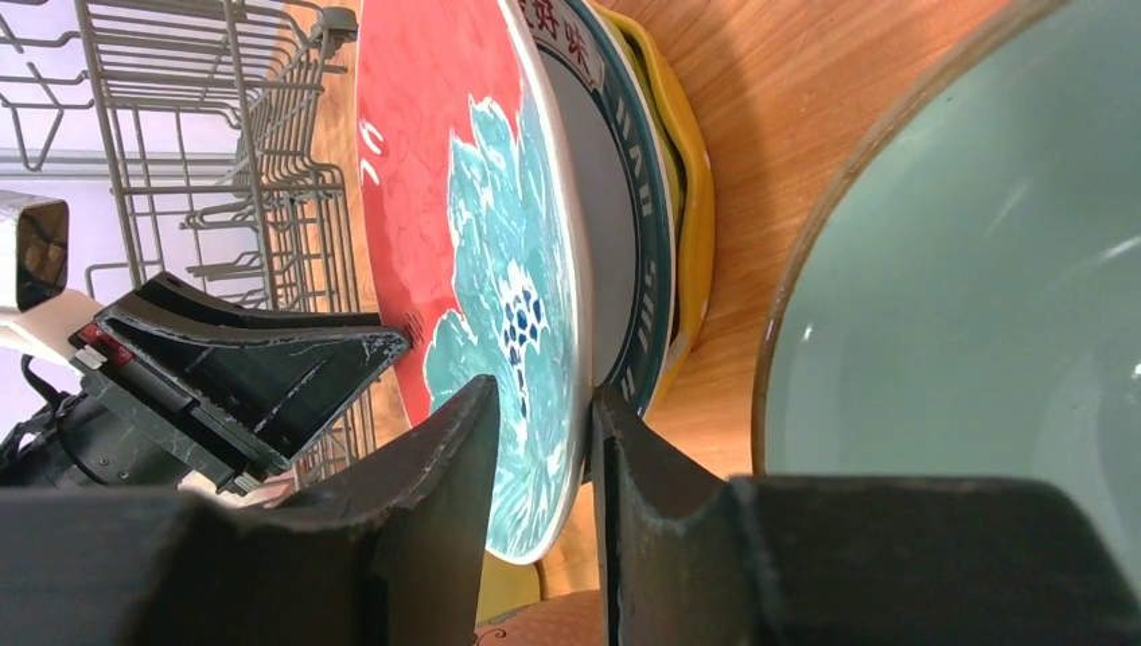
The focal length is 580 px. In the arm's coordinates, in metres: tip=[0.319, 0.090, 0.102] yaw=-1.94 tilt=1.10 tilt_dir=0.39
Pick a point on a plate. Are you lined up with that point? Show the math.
Plate: pixel (468, 194)
Going straight down, the gripper lands at: (745, 346)
Offset right in the image: about -0.070 m
Offset up in the image: about 0.052 m
Image right, in the arm's axes = (cos(yaw), sin(yaw)) = (cos(-1.94), sin(-1.94)) = (-0.361, -0.933)
Image up, in the arm's axes = (-sin(yaw), cos(yaw)) = (0.933, -0.361)
Move = offset right * image right + offset up * image up = -0.070 * (-0.361, -0.933) + 0.052 * (0.933, -0.361) = (0.074, 0.047) m
Goal = tip + move = (0.319, 0.090) + (0.074, 0.047) = (0.393, 0.137) m
Distance to move = sqrt(0.074^2 + 0.047^2) = 0.088 m
Lined up (within 0.02 m)? 0.088 >= 0.02, so no
